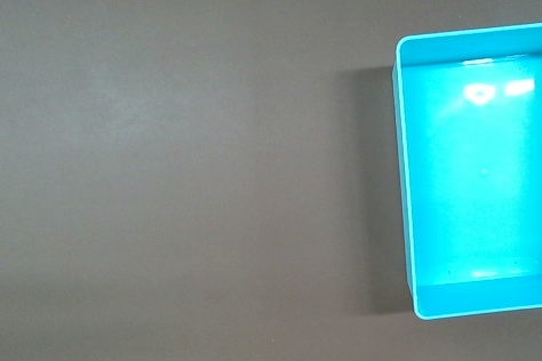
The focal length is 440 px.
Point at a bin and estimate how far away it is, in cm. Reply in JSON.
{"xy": [511, 190], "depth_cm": 60.3}
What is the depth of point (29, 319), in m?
0.63
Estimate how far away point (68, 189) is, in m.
0.60
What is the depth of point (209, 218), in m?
0.60
